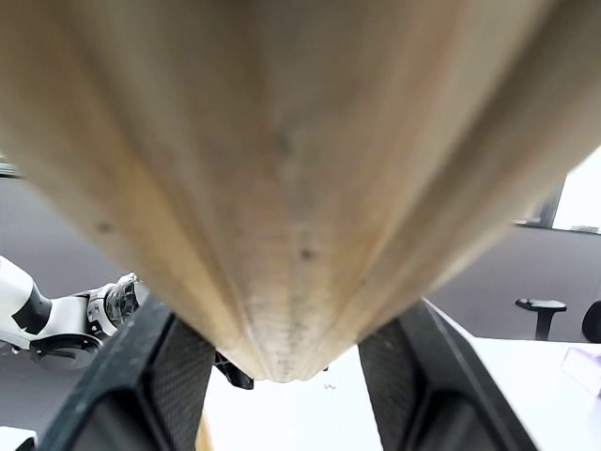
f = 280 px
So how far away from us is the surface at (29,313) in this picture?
About 12 inches from the camera.
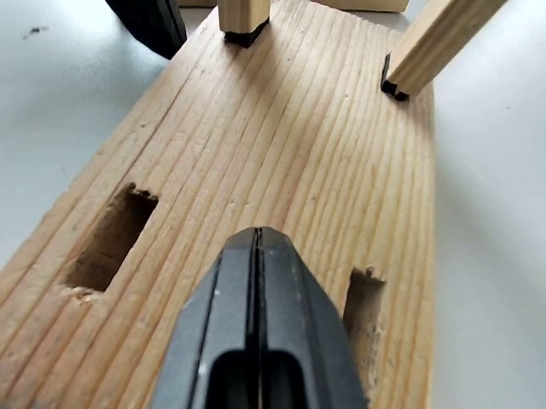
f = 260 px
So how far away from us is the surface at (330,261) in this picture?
About 4 inches from the camera.
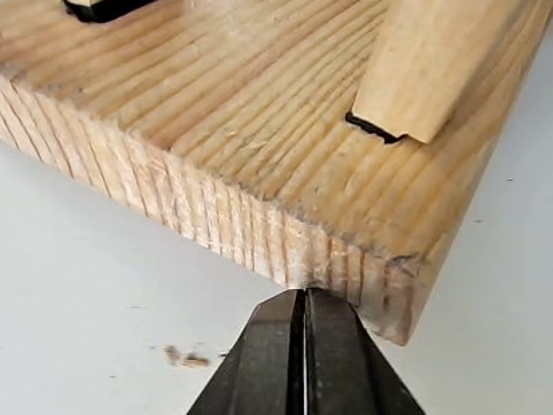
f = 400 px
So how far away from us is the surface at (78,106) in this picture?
About 5 inches from the camera.
